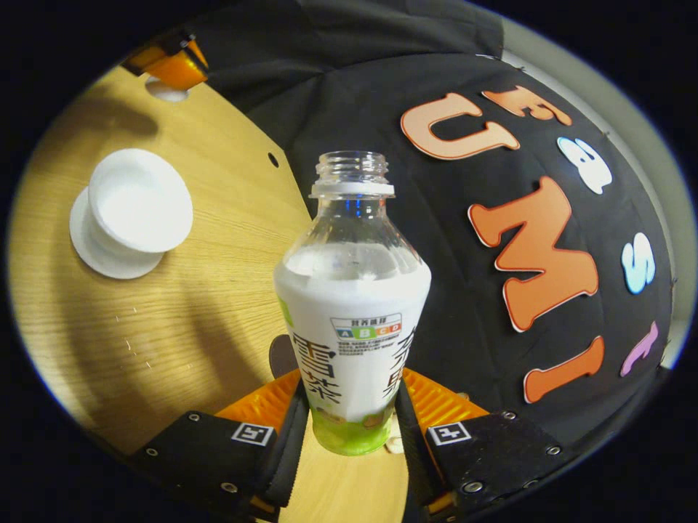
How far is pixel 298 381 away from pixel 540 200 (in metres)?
0.584

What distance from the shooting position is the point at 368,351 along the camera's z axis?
0.072 metres

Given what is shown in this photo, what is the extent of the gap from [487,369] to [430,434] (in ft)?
1.570

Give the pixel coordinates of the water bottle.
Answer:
(352, 306)

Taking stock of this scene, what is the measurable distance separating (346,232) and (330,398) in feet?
0.260

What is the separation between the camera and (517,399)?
351mm

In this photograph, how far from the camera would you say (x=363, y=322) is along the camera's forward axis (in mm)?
66

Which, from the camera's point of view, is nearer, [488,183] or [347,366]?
[347,366]

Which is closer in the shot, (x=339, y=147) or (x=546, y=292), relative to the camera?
(x=546, y=292)

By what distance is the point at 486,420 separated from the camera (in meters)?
0.058

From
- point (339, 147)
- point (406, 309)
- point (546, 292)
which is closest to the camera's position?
point (406, 309)

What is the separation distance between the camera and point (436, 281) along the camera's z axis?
1.512ft

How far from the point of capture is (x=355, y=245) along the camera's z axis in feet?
0.236

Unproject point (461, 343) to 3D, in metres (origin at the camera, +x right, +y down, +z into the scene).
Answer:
(0.239, 0.196, 0.428)

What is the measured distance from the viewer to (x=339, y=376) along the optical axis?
7.7 cm

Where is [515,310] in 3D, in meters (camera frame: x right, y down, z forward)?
(0.346, 0.113, 0.388)

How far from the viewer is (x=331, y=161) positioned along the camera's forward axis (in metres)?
0.075

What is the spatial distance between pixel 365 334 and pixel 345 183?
55 mm
